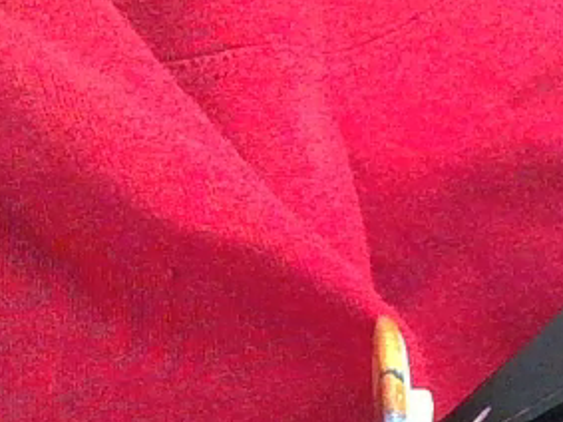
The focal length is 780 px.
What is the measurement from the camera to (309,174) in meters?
0.170

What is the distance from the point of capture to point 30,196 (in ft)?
0.497

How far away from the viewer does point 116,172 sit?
152 mm

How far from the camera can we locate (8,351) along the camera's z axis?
14.7cm

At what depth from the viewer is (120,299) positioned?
15.5 cm

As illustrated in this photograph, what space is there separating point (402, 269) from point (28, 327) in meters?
0.077

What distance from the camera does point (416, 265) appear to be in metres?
0.174

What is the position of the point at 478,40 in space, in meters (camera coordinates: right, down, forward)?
(0.050, -0.044, 0.197)

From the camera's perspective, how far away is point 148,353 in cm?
15.4

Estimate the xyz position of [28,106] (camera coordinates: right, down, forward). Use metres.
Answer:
(-0.046, -0.019, 0.152)

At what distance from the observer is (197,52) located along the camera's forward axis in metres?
0.172

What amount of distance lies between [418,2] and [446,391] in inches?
3.76

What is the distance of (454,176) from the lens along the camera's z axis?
0.183 metres

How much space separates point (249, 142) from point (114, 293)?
0.042 m

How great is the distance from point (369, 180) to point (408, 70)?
31mm

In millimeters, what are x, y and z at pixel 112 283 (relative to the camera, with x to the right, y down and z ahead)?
(-32, 14, 154)
